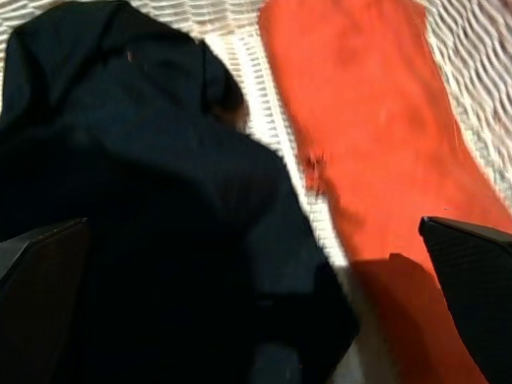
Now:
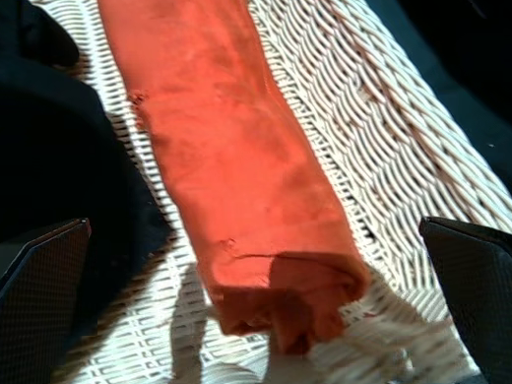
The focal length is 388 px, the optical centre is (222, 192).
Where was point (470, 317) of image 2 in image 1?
on the gripper
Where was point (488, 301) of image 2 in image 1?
on the gripper
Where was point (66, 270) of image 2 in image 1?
on the gripper
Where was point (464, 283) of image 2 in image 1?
on the gripper
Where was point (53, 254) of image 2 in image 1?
on the gripper
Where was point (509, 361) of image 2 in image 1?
on the gripper
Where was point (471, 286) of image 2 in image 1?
on the gripper
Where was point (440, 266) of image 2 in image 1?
on the gripper
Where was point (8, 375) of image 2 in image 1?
on the gripper
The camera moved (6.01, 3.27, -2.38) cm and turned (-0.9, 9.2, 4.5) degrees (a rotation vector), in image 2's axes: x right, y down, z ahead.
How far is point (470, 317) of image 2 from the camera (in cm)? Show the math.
In image 1: it moves with the camera, so can't triangulate
Depth: about 8.9 cm
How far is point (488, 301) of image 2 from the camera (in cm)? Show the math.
In image 1: it moves with the camera, so can't triangulate
Depth: about 8.2 cm
